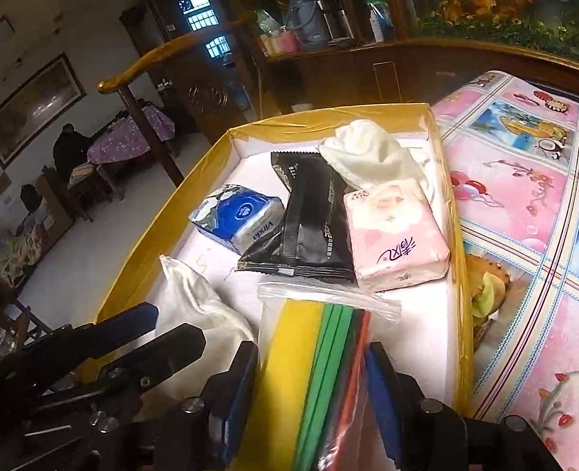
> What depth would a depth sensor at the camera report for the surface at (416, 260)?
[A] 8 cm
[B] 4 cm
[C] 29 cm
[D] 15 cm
D
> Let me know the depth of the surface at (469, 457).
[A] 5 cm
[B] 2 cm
A
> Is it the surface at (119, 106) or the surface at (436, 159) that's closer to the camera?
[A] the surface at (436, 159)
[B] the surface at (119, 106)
A
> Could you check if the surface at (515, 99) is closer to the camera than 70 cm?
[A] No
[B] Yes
B
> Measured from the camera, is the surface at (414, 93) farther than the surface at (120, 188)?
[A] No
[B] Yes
A
